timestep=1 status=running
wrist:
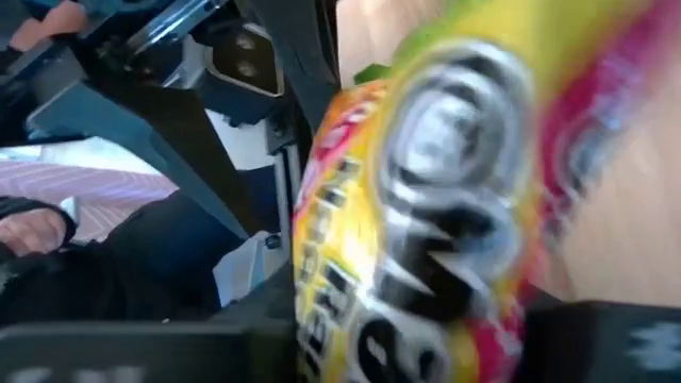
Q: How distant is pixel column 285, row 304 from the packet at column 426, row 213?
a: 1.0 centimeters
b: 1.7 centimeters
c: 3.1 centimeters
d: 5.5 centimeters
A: c: 3.1 centimeters
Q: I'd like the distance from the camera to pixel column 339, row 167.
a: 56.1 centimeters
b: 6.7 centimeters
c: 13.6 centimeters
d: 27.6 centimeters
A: b: 6.7 centimeters
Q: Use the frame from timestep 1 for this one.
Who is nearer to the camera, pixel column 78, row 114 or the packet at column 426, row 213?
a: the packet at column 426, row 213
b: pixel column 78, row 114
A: a: the packet at column 426, row 213
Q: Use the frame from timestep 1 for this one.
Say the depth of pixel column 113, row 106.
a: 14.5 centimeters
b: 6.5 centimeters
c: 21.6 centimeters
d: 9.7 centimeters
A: d: 9.7 centimeters
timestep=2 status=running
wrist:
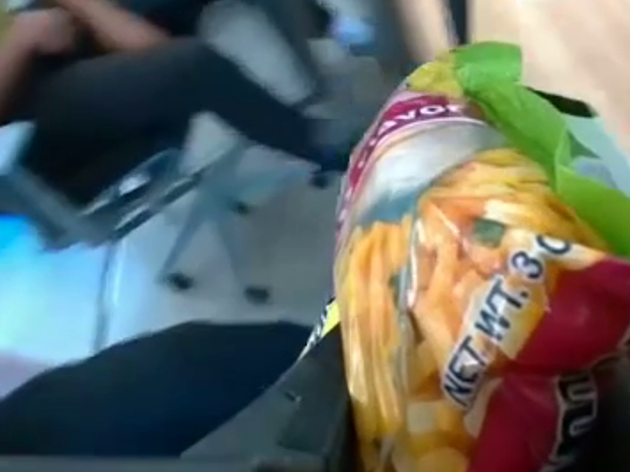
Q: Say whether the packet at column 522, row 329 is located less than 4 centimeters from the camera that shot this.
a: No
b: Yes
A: a: No
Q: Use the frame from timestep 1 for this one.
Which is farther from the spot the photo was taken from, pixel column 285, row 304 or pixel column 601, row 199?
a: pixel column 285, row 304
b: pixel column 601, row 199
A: b: pixel column 601, row 199
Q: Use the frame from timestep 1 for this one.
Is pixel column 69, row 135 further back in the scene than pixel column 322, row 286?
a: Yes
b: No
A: a: Yes
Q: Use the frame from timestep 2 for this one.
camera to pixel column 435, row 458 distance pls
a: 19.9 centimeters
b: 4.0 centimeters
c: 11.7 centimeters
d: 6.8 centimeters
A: d: 6.8 centimeters
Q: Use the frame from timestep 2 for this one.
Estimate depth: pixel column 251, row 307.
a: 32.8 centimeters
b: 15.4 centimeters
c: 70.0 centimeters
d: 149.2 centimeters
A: d: 149.2 centimeters
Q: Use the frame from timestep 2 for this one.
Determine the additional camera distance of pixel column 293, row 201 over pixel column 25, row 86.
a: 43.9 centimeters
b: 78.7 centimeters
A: a: 43.9 centimeters
